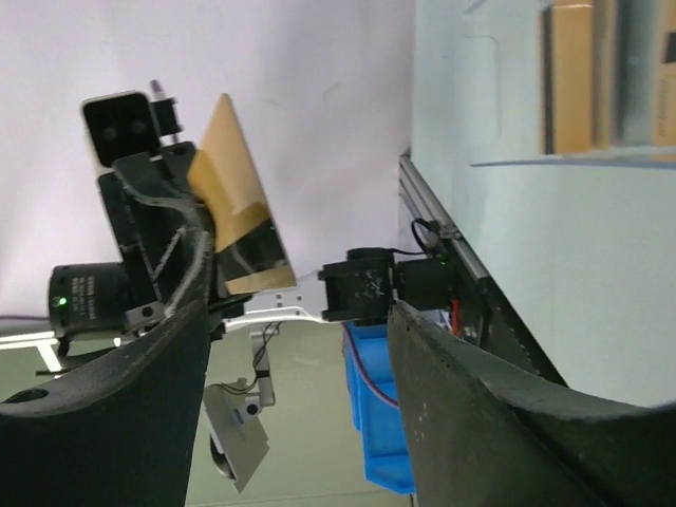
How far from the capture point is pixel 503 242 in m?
0.42

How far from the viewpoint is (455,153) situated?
52.3cm

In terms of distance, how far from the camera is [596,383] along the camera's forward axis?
0.991 ft

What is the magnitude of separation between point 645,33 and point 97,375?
0.911ft

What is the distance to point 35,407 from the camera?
58 millimetres

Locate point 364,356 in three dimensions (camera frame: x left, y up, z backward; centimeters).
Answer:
(-4.3, -17.3, -77.0)

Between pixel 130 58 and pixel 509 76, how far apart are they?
0.55m

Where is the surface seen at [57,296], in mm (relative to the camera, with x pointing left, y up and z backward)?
(190, -29, -290)

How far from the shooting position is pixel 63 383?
0.253 ft

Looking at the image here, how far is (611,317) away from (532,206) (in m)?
0.11

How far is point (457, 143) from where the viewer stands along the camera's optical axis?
514mm

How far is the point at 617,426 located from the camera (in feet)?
0.15

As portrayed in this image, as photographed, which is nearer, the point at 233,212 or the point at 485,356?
the point at 485,356

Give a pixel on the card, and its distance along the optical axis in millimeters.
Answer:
[233, 200], 146 millimeters

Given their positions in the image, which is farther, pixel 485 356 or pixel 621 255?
pixel 621 255

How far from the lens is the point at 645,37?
233mm

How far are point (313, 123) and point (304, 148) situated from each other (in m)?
0.05

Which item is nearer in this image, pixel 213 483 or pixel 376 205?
pixel 376 205
